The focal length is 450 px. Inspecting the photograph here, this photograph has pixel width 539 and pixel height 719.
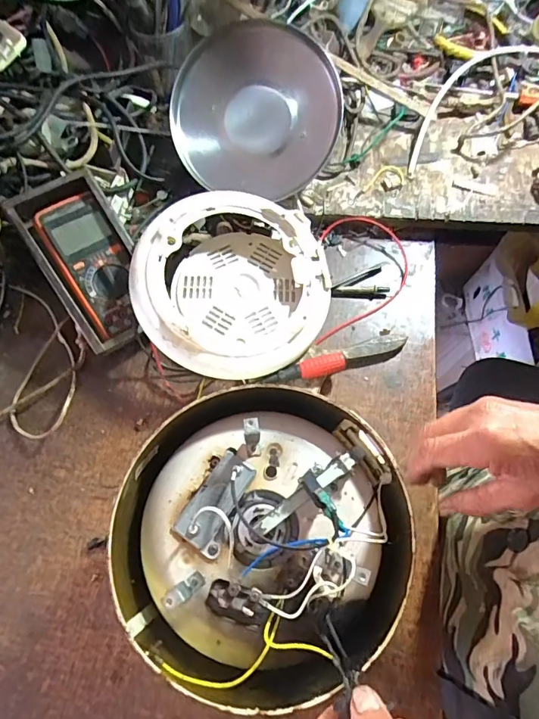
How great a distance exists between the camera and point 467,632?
38.0 cm

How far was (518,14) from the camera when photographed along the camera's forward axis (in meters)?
0.73

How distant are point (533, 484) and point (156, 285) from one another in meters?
0.40

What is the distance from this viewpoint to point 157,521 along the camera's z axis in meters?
0.38

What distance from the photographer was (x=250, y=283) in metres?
0.57

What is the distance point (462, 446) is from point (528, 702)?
16.9 cm

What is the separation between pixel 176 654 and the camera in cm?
36.1

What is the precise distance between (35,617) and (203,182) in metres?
0.55

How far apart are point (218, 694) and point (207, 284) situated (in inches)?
16.38

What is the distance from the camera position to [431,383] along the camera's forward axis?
56.4cm

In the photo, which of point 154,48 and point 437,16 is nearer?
point 154,48

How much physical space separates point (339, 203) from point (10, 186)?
0.42 meters

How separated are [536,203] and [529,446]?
1.491 ft

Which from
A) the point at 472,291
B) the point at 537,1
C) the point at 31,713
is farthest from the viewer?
the point at 472,291

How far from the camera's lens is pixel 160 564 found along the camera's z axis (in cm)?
37.2

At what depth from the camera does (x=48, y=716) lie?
1.434 ft

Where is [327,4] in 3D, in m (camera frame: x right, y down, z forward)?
(0.093, -0.569, 0.723)

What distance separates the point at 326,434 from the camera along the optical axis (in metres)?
0.43

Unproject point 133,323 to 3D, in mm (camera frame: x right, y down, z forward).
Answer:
(-161, -43, 534)

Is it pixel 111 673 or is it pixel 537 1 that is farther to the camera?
pixel 537 1

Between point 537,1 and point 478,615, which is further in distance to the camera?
point 537,1

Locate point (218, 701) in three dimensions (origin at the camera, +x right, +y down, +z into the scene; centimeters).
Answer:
(-3.7, 24.5, 32.3)

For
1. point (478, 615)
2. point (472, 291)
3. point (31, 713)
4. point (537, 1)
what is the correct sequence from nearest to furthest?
1. point (478, 615)
2. point (31, 713)
3. point (537, 1)
4. point (472, 291)
